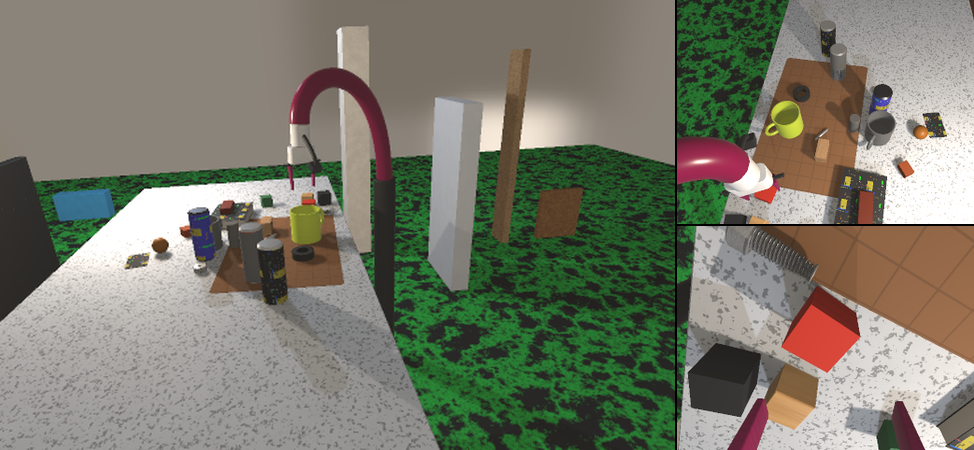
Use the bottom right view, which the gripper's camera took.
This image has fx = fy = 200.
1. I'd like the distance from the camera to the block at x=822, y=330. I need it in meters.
0.139 m
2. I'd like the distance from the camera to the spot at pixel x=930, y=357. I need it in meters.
0.194 m
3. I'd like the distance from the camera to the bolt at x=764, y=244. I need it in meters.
0.134 m
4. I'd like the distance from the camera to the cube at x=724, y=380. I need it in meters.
0.166 m
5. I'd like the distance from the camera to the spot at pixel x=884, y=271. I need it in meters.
0.155 m
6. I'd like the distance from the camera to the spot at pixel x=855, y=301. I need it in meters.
0.169 m
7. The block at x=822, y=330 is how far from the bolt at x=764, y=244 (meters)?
0.067 m
